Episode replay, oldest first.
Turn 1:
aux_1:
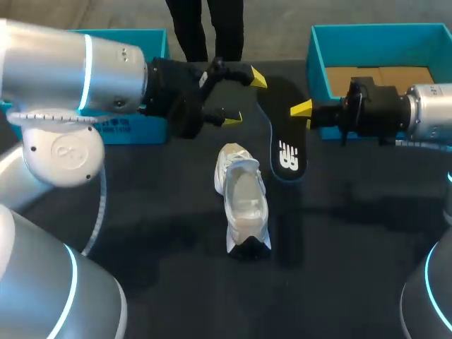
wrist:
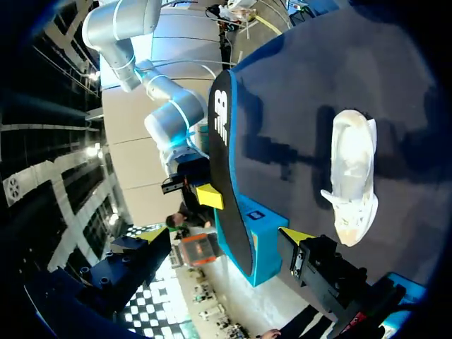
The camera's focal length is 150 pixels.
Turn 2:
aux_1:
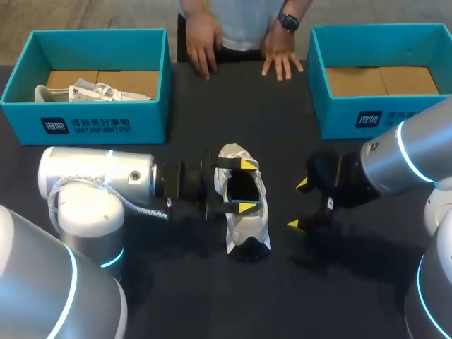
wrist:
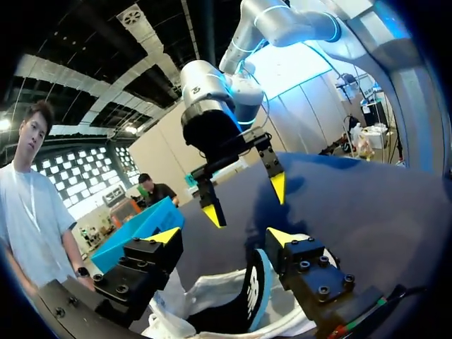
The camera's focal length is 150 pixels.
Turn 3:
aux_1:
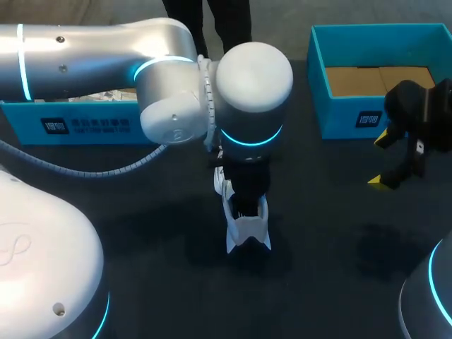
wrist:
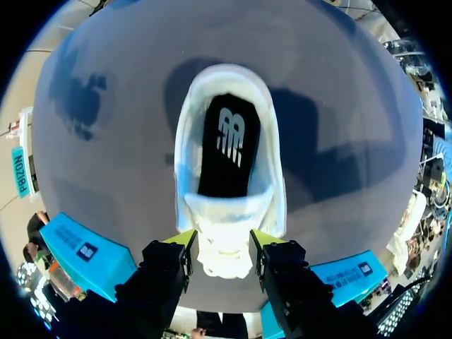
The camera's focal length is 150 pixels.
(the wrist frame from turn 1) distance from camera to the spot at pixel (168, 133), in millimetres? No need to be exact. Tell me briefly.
The depth is 346 millimeters.
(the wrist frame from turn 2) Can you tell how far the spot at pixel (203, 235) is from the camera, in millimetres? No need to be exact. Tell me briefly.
Roughly 449 millimeters from the viewpoint.
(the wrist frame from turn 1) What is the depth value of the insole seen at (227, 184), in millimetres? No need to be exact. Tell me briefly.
Somewhere near 149 millimeters.
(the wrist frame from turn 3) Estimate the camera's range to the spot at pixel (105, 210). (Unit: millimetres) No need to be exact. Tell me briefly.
The camera is 245 millimeters from the spot at pixel (105, 210).
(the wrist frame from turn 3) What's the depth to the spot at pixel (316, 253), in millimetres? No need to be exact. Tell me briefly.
That's 265 millimeters.
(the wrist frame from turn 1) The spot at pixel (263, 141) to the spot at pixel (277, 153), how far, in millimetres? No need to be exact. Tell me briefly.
Best guess: 87 millimeters.
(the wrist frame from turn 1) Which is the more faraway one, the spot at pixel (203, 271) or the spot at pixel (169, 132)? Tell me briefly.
The spot at pixel (203, 271), it's more distant.
